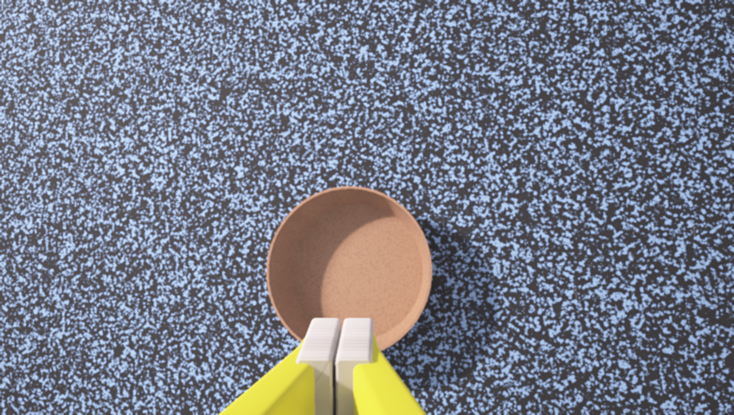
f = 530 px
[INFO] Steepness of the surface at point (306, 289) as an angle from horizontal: 0 degrees
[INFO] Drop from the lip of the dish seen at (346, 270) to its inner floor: 0.023 m
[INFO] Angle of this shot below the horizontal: 76 degrees
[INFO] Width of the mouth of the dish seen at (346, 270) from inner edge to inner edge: 0.097 m
